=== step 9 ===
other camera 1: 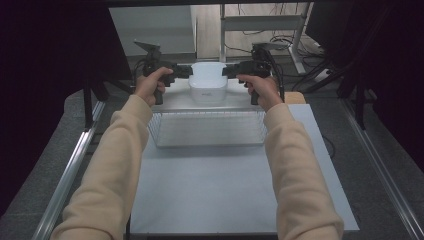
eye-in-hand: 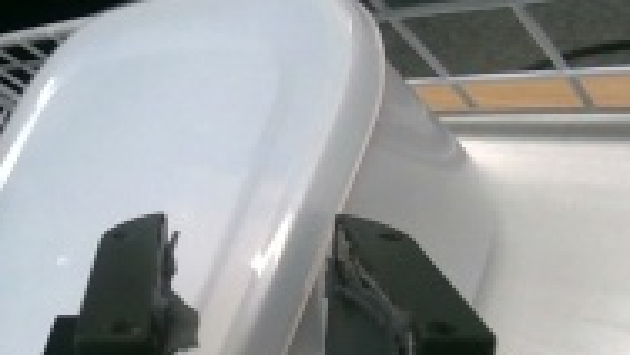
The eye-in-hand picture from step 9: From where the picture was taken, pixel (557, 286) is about 349 mm away.
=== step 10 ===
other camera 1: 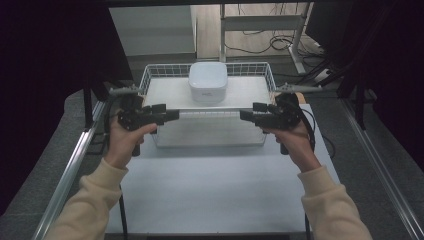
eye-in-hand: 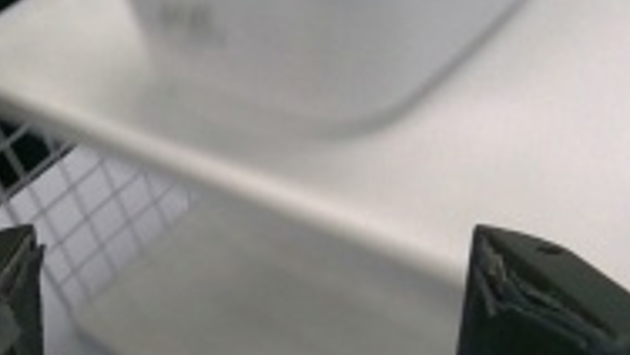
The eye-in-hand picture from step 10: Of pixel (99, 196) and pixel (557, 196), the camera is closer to pixel (557, 196).
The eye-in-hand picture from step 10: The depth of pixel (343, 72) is 235 mm.
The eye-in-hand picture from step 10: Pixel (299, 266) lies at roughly 446 mm from the camera.
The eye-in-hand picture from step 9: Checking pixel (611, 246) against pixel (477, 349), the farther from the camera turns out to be pixel (611, 246).
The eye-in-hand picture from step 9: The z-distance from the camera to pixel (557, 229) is 361 mm.
